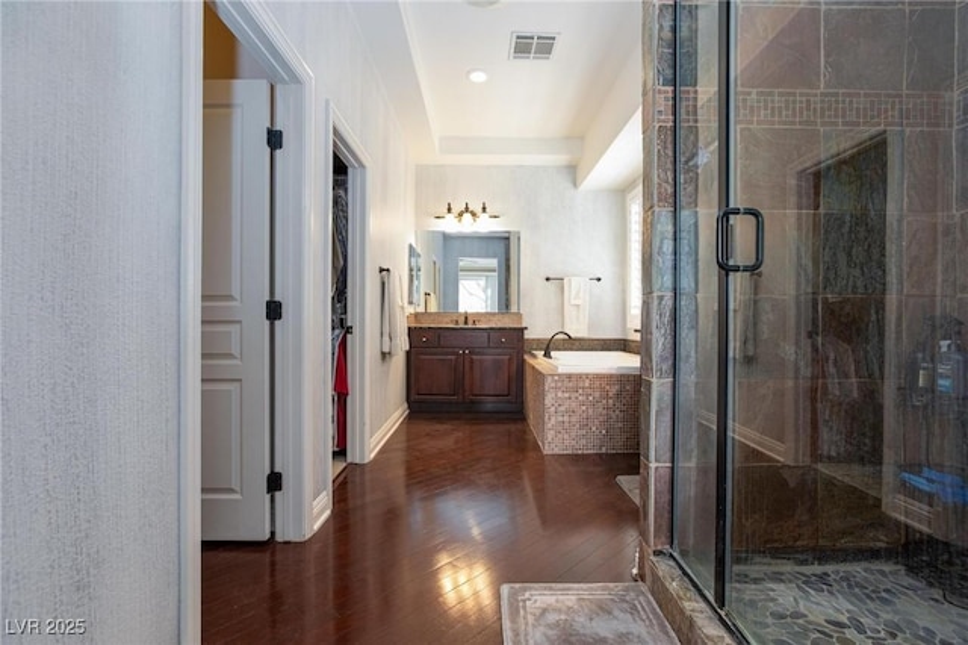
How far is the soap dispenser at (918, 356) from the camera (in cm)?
175.9
